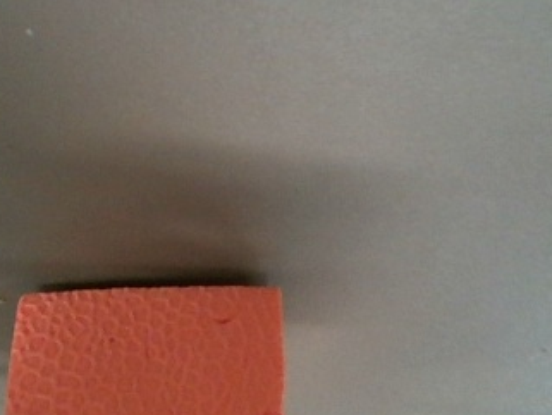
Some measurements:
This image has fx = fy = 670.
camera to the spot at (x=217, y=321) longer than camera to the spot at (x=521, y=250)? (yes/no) no
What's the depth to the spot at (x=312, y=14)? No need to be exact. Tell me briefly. 11 centimeters, roughly.
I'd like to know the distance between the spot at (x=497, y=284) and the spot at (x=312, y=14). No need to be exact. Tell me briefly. About 9 centimeters apart.
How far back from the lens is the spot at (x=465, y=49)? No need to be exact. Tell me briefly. Somewhere near 12 centimeters.
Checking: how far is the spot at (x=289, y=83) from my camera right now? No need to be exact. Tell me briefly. Close to 12 centimeters.
